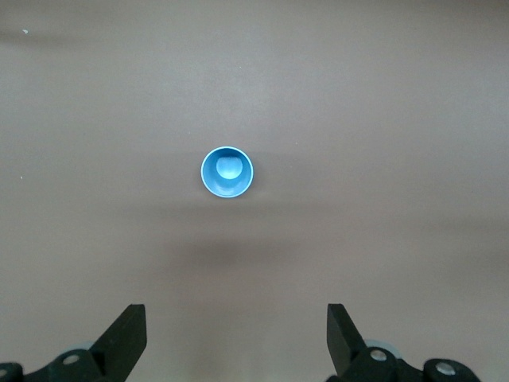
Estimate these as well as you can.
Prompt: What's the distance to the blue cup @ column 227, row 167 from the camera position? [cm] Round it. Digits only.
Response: 56

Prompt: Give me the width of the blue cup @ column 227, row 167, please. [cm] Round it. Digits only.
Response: 8

